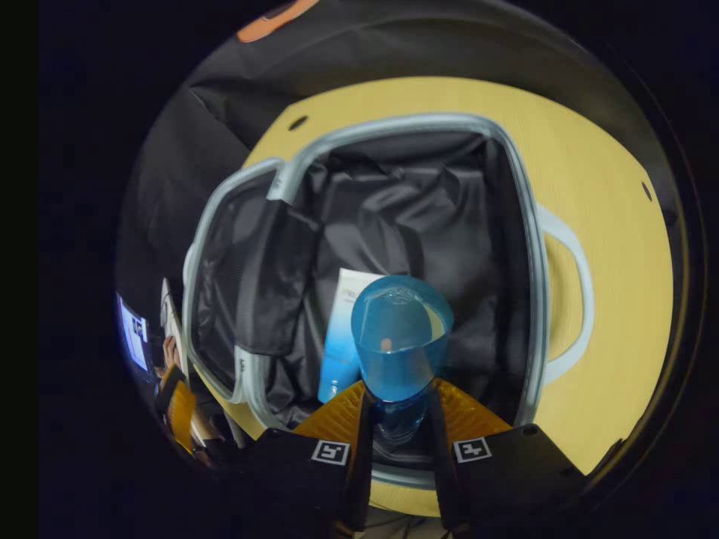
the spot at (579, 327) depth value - 6.1 inches.
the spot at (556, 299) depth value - 6.9 inches.
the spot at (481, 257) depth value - 7.9 inches.
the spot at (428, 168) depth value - 9.5 inches.
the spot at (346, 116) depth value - 15.3 inches.
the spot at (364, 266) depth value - 9.8 inches.
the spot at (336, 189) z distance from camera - 11.4 inches.
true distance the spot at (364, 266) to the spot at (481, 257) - 4.7 inches.
